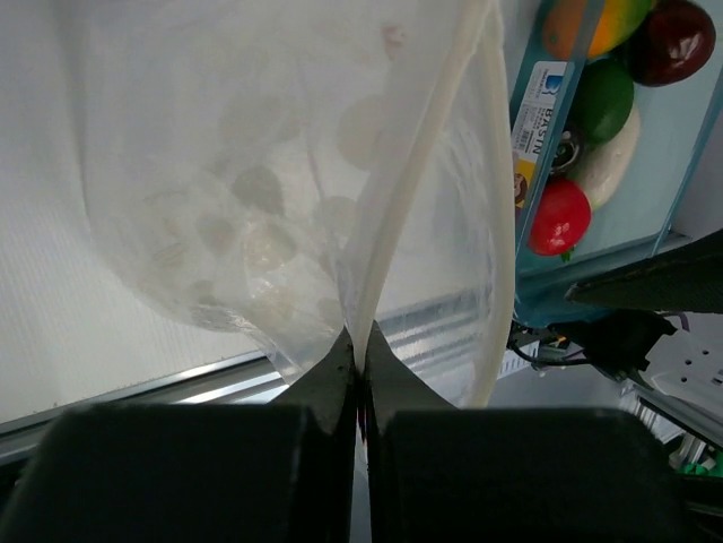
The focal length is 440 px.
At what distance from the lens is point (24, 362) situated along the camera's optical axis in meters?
0.30

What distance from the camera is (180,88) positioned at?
0.945 feet

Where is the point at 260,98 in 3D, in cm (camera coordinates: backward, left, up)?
(-31.5, 7.4, 12.0)

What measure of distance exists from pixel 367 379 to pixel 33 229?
0.921ft

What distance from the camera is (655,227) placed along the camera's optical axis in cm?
65.0

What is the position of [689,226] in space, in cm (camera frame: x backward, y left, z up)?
(-71.5, -53.7, 6.5)

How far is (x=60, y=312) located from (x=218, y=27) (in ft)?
0.72

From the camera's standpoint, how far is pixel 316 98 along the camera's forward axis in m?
0.33

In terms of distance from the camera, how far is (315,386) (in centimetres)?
8.9

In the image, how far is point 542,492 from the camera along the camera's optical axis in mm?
29

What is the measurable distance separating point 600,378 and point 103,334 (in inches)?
29.70

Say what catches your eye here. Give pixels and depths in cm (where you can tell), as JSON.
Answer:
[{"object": "zipper", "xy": [409, 203]}, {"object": "zip-top bag", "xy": [227, 158], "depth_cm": 31.8}]

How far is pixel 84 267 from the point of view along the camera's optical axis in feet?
0.98

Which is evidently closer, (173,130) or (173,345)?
(173,130)

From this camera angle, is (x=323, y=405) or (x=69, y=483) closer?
(x=69, y=483)

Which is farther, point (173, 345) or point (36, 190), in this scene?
point (173, 345)

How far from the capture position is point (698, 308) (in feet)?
0.48

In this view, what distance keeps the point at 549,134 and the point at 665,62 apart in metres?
0.18
